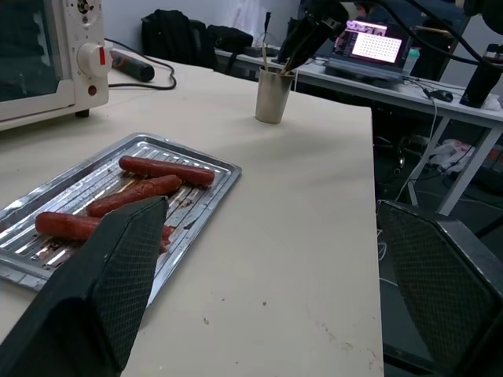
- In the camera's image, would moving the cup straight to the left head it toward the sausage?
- yes
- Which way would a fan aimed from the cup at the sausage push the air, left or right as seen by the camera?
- left
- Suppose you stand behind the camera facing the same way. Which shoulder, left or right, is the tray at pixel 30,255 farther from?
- right
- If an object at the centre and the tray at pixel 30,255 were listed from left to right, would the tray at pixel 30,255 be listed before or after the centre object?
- before
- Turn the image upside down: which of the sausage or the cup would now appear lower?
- the cup
